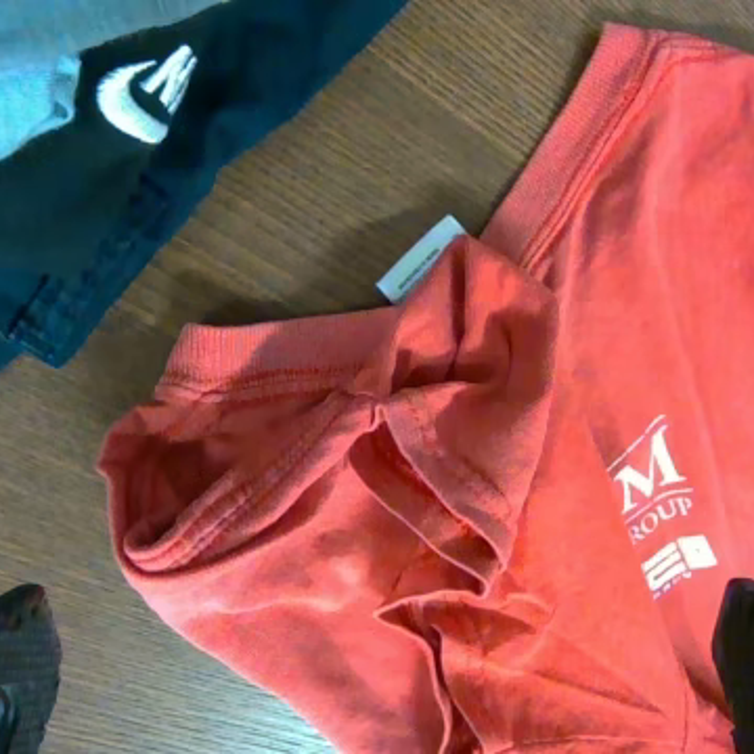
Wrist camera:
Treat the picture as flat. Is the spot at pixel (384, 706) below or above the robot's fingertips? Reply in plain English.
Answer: The spot at pixel (384, 706) appears below the robot's fingertips in the picture.
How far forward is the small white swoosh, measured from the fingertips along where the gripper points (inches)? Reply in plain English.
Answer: Counting only the direction the gripper points, the small white swoosh is ahead of the jaw tips by 3.4 inches.
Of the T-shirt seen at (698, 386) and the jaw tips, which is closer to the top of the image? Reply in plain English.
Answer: The T-shirt seen at (698, 386) is closer to the top edge than the jaw tips.
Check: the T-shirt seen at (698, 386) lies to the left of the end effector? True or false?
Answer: false
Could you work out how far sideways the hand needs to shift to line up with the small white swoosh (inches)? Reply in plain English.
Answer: The sideways correction needed to align the end effector with the small white swoosh is 2.2 inches to the left.
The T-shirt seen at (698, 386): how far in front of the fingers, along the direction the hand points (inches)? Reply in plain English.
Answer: Projected onto the approach axis, the distance from the fingertips to the T-shirt seen at (698, 386) comes to 6.1 inches.
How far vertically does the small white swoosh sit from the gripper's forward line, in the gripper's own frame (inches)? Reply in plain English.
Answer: In the wrist view, the vertical jog that puts the tool tip in line with the small white swoosh is 2.3 inches up.
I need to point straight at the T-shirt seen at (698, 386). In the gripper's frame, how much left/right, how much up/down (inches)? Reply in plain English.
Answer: The in-plane displacement from the gripper axis to the T-shirt seen at (698, 386) amounts to 4.5 inches to the right and 1.7 inches down.
